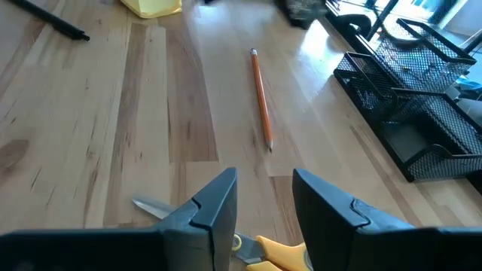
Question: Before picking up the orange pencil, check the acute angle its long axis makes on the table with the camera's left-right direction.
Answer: Approx. 86°

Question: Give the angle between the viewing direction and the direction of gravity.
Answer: Approx. 44°

